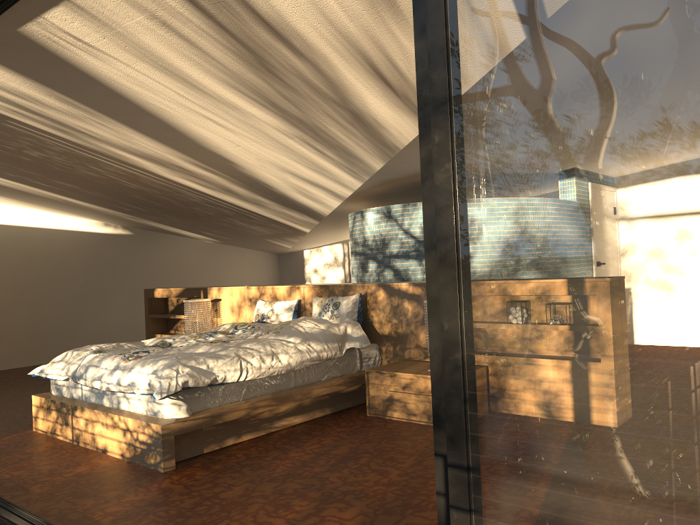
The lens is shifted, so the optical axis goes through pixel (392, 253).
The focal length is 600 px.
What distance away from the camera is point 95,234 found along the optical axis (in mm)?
8873

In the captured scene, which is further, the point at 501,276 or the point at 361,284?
the point at 361,284

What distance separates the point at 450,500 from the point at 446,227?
1.92 feet

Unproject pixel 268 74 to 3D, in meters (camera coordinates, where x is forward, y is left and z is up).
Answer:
(3.61, 0.74, 1.07)

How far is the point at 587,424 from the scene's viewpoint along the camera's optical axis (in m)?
1.12

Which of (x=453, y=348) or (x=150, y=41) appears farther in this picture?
(x=150, y=41)

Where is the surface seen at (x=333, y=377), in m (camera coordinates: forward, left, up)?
(4.69, 0.46, -0.96)

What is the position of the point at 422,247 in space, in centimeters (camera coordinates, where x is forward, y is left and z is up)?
(593, -30, 6)

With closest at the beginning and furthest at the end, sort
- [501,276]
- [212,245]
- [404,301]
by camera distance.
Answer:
[501,276] → [404,301] → [212,245]

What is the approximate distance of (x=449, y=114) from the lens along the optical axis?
1.29 meters

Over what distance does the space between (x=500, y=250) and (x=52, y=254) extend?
28.6 ft

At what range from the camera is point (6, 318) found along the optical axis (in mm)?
7908

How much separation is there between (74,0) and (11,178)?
450cm

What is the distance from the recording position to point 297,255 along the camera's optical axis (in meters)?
11.3

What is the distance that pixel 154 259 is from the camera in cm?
958

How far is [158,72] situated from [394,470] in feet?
8.90

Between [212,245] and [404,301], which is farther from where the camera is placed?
[212,245]

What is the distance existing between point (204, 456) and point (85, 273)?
6.07 meters

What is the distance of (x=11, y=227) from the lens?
8015mm

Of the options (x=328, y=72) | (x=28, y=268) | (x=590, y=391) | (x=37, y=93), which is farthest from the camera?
(x=28, y=268)

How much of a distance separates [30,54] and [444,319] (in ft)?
11.1

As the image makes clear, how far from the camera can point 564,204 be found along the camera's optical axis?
3.74 feet

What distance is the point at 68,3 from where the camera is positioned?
2.92 metres
